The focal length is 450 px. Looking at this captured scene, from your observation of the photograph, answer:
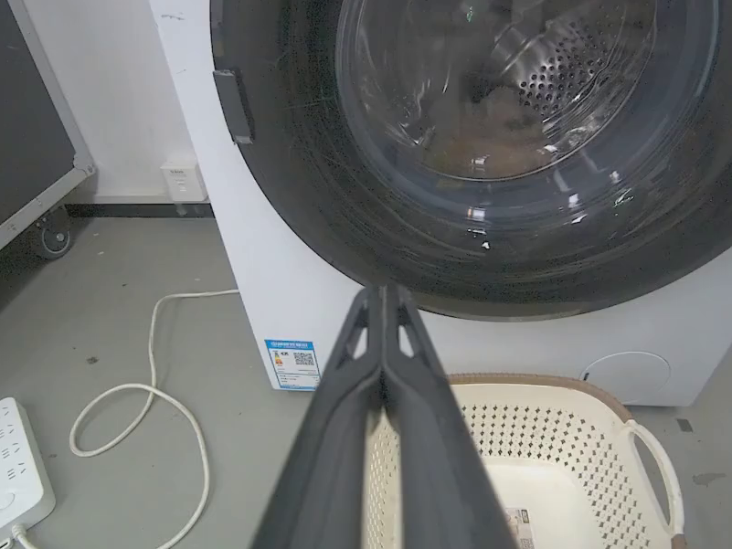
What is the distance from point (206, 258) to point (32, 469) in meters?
0.533

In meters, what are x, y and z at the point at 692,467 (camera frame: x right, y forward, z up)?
(0.435, 0.563, -0.259)

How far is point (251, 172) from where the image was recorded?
43.2 centimetres

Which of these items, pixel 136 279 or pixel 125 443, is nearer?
pixel 125 443

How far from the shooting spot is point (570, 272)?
0.428 meters

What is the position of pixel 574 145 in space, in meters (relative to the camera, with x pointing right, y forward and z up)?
(0.205, 0.427, 0.127)

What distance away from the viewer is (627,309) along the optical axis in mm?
501

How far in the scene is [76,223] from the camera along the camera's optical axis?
4.130 ft

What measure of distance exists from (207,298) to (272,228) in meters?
0.498

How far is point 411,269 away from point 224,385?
441 millimetres

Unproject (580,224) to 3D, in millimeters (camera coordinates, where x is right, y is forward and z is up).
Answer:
(204, 414, 47)

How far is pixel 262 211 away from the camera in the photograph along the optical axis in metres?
0.488

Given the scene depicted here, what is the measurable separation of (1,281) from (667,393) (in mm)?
1373

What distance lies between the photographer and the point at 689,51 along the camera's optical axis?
34.1cm

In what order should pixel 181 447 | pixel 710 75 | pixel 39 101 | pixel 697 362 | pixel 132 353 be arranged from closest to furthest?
1. pixel 710 75
2. pixel 697 362
3. pixel 181 447
4. pixel 132 353
5. pixel 39 101

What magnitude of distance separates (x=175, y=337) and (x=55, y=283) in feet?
1.355

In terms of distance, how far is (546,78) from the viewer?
0.401 meters

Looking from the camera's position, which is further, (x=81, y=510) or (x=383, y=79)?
(x=81, y=510)

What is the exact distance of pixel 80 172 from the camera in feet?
3.620

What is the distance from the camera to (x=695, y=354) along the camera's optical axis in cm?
53.2

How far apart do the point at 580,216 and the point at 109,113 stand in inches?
42.47

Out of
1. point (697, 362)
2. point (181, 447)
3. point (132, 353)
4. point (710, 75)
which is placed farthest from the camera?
point (132, 353)

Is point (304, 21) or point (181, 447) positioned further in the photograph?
point (181, 447)
